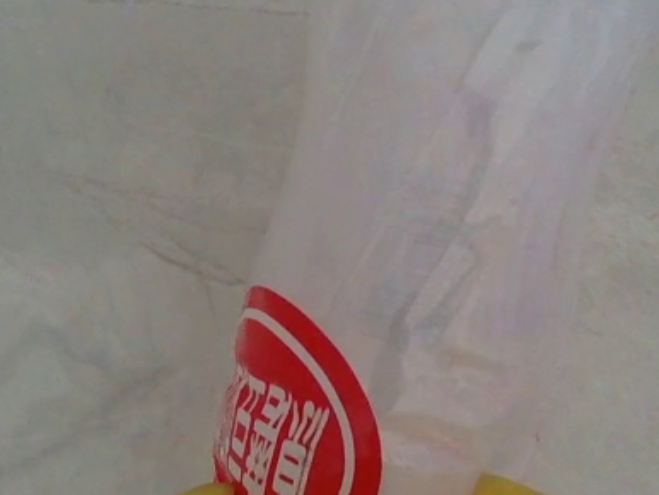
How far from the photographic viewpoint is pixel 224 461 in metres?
0.090

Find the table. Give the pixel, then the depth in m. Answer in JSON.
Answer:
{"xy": [14, 197], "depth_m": 0.157}

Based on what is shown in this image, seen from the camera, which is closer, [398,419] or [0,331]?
[398,419]

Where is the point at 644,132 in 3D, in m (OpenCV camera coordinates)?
(0.087, -0.032, 0.183)

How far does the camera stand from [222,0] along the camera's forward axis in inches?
6.63

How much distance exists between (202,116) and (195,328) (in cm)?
5.1

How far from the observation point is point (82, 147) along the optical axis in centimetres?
16.0

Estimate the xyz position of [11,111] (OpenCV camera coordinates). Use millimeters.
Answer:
(-74, -32, 159)

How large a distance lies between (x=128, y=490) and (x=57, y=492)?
0.016 m

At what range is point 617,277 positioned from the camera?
17.9 centimetres

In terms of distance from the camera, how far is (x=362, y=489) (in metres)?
0.081

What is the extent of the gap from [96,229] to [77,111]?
28 mm

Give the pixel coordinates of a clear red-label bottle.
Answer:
(458, 197)

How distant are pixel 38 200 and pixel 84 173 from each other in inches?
0.48

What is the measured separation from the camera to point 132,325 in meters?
0.159

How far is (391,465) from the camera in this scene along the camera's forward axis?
82 mm

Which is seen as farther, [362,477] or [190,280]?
[190,280]

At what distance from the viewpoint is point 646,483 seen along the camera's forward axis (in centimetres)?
17.6
